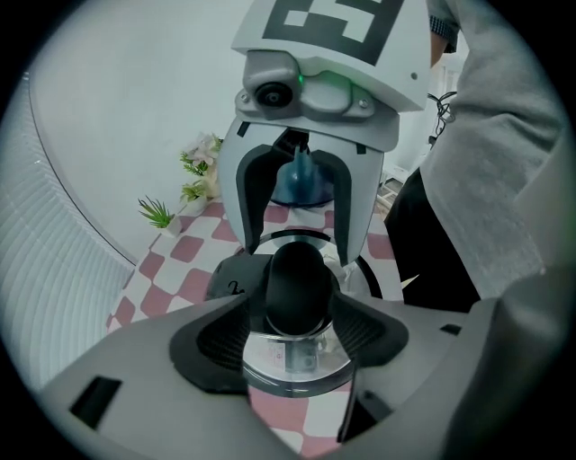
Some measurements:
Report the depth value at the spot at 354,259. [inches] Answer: Approx. 4.6 in
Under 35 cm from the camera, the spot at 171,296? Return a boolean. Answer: True
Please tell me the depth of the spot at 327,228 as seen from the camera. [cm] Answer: Approx. 28.2 cm
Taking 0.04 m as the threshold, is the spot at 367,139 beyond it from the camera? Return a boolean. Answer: True
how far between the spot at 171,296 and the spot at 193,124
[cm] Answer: Approx. 62.8 cm
